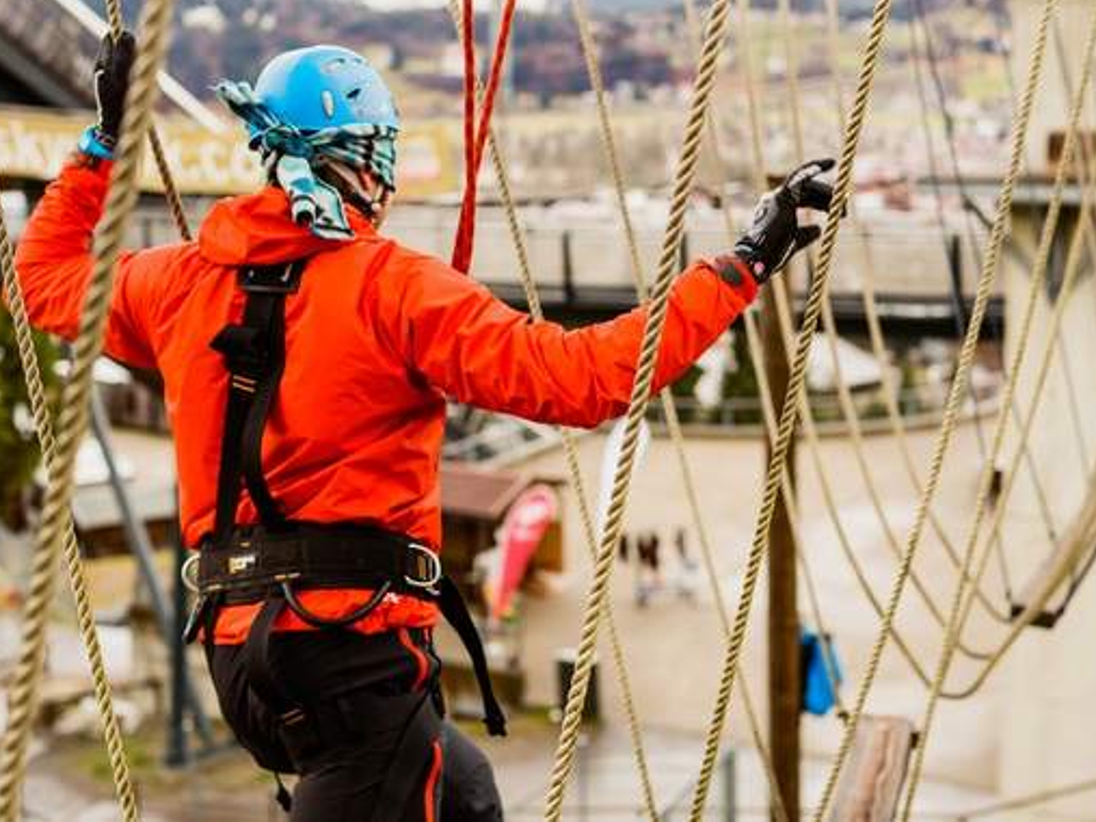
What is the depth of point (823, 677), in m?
6.03
